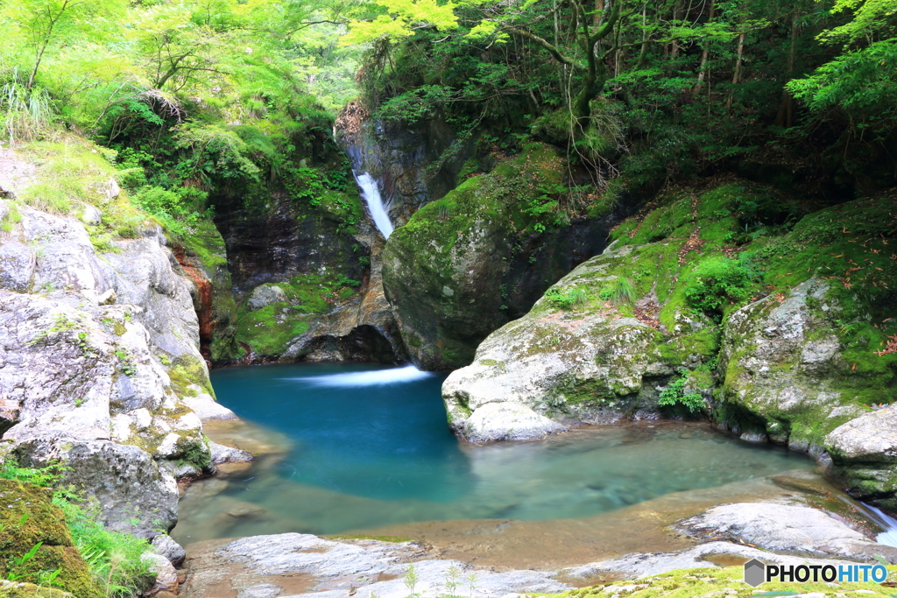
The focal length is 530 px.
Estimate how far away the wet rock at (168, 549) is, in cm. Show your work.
Edge pixels: (154, 537), (182, 561)
Actual span ≈ 32.0 cm
Span in pixels = √((182 − 154)² + (561 − 537)²) = 37 px
Depth = focal length × actual span / span in pixels = 530 × 32.0 / 37 = 458.4 cm
